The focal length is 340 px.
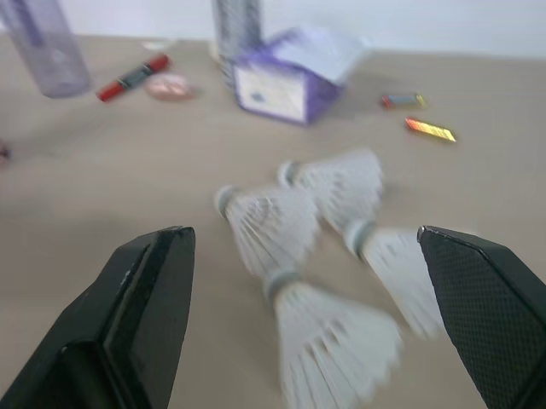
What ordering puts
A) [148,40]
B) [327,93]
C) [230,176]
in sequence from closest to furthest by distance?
[230,176] → [327,93] → [148,40]

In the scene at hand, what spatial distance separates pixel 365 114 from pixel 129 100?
302 mm

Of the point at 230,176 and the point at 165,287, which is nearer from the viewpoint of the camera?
the point at 165,287

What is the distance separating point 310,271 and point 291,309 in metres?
0.032

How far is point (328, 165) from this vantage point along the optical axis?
0.242m

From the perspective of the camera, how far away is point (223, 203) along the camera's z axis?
247 millimetres

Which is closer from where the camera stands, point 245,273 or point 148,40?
point 245,273

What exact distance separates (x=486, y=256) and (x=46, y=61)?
1.710 ft

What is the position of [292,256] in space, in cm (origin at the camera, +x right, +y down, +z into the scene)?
(1.3, 3.4, 22.7)

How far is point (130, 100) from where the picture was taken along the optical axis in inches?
17.16

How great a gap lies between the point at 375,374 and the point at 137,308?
0.143 metres

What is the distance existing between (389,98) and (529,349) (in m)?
0.387

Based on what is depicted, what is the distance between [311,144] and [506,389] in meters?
0.292

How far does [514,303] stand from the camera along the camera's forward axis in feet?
0.205

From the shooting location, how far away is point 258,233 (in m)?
0.223

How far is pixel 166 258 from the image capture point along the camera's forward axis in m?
0.074

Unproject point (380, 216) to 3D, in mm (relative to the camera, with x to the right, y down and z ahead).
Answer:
(82, 8, 254)

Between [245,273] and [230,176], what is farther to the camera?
[230,176]

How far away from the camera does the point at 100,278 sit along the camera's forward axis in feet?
0.215

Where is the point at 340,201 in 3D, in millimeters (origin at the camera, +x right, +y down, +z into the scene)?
(48, -4, 240)

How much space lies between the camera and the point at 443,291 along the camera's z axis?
3.47 inches

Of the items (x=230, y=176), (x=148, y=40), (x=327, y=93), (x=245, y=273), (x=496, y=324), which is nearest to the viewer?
(x=496, y=324)

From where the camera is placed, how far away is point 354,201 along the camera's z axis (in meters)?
0.250
